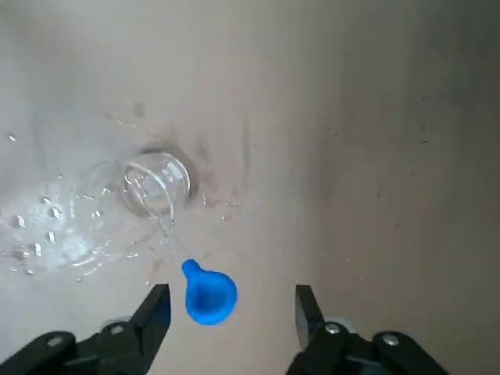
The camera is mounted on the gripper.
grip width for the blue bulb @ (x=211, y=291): 1.4 inches
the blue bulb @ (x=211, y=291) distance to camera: 8.4 inches
